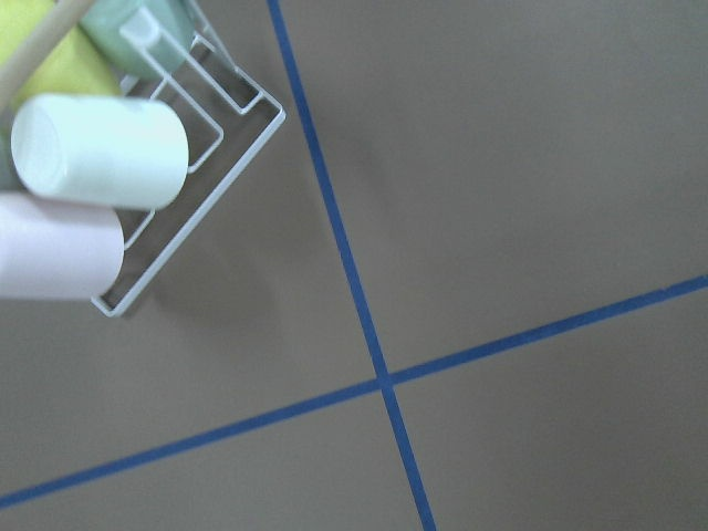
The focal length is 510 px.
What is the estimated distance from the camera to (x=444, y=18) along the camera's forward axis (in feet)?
1.53

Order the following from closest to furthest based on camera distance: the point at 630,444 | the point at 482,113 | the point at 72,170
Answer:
the point at 72,170 < the point at 630,444 < the point at 482,113

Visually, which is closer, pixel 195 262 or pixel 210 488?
pixel 210 488

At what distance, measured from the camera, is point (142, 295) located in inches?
18.21

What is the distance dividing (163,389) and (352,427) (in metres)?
0.17

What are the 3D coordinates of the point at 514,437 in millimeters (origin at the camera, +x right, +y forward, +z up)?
(126, 404, -133)

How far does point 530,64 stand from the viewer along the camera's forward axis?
449mm

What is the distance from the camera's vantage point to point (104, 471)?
17.41 inches

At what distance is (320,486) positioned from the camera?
418 mm

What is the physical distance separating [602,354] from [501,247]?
0.12 meters

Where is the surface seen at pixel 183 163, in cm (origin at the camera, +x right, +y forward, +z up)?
(-9.9, 29.8, 6.1)

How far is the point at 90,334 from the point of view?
18.20 inches

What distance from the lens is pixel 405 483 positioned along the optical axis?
408mm

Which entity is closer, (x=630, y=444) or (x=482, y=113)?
(x=630, y=444)

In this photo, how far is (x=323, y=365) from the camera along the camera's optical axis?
0.44 meters

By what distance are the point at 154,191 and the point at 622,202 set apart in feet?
1.18

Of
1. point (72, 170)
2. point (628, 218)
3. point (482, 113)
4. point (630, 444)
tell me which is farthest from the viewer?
point (482, 113)

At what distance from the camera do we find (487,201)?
444mm

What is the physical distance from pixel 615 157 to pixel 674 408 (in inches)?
8.07

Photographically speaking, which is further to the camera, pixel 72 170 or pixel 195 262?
pixel 195 262

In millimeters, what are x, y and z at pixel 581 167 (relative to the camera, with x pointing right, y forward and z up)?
(194, 440, 86)

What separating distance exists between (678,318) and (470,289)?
16.2 cm

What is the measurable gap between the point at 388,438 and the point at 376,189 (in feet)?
0.69
